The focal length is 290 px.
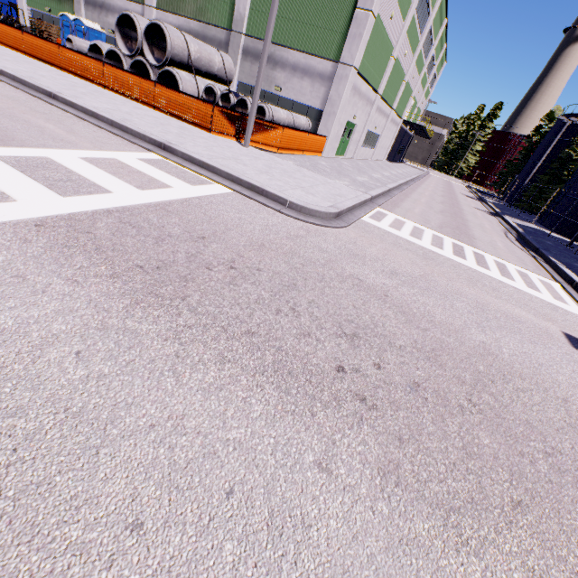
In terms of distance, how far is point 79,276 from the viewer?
3.13 metres

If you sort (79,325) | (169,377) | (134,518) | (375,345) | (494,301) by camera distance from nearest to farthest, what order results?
(134,518)
(169,377)
(79,325)
(375,345)
(494,301)

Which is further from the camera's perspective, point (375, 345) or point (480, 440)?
point (375, 345)

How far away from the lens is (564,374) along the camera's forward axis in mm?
4574

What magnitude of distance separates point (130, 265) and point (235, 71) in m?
22.2

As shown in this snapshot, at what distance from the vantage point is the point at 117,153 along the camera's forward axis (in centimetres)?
717

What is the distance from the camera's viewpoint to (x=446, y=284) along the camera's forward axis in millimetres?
6359

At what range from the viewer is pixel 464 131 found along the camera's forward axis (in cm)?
6994

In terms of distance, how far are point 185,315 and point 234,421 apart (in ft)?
4.31

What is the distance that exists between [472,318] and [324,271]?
2881 millimetres

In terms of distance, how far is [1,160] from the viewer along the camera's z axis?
491cm

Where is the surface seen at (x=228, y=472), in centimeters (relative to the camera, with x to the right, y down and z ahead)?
(-41, 126, 198)

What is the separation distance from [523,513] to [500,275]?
7.62 metres

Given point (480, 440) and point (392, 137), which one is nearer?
point (480, 440)

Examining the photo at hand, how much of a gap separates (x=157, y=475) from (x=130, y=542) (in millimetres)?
336

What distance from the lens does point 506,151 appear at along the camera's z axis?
6606 centimetres

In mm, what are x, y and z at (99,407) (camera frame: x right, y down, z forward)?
(-1358, 852, 2074)

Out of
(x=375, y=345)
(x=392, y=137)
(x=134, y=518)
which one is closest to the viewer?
(x=134, y=518)

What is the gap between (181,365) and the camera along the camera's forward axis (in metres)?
2.58

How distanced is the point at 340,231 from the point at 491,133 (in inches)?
3233

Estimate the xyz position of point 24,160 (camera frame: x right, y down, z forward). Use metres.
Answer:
(-4.74, -2.31, 5.19)

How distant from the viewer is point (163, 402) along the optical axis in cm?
225
